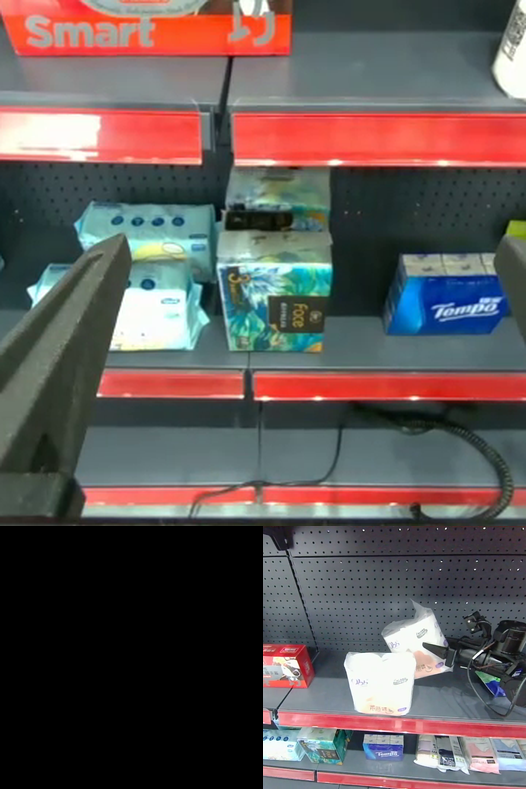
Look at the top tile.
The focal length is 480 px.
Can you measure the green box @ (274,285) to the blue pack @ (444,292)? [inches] 9.1 inches
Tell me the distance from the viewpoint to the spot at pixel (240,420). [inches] 39.8 inches
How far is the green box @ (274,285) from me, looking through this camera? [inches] 22.0 inches
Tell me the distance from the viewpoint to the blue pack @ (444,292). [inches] 24.0 inches
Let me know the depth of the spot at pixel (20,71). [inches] 15.9 inches
